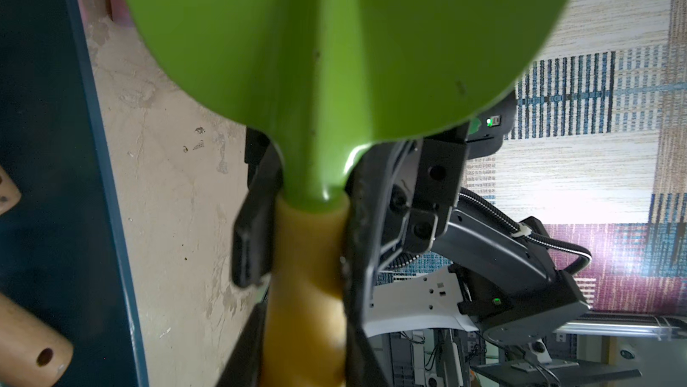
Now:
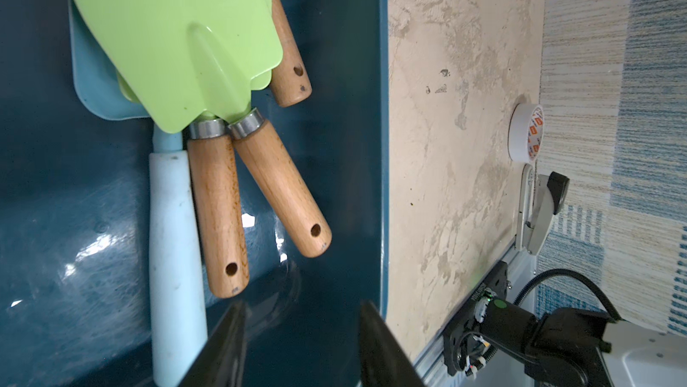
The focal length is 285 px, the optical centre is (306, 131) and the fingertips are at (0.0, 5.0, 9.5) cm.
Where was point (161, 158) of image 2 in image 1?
out of view
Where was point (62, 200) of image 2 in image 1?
out of view
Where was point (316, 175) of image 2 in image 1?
[45, 287]
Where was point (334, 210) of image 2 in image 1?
[74, 318]
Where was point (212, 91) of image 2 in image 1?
out of view
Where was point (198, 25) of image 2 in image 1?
out of view
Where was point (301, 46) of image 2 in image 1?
out of view
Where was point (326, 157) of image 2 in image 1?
[56, 262]
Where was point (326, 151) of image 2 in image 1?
[55, 255]
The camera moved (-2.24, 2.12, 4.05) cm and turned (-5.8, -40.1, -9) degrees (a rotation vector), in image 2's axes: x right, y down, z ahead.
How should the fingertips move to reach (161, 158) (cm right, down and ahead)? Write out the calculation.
Match in image 1: out of view, so can't triangulate
Estimated depth ≈ 13.5 cm
Right of the camera = (x - centre x) · depth / focal length = (161 - 306) · 13.5 / 285 = -6.9 cm
Down from the camera = (y - centre y) · depth / focal length = (158 - 131) · 13.5 / 285 = 1.3 cm
From the fingertips = (right, down, depth) - fingertips = (-6.9, 1.3, 13.5) - (0.0, 5.0, 9.5) = (-6.9, -3.7, 4.0) cm
Between the fingers? no
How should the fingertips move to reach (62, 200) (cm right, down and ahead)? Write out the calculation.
Match in image 1: out of view, so can't triangulate
Estimated depth ≈ 12.5 cm
Right of the camera ≈ -10.7 cm
Down from the camera ≈ 2.8 cm
From the fingertips = (right, down, depth) - fingertips = (-10.7, 2.8, 12.5) - (0.0, 5.0, 9.5) = (-10.7, -2.2, 3.0) cm
Between the fingers? no
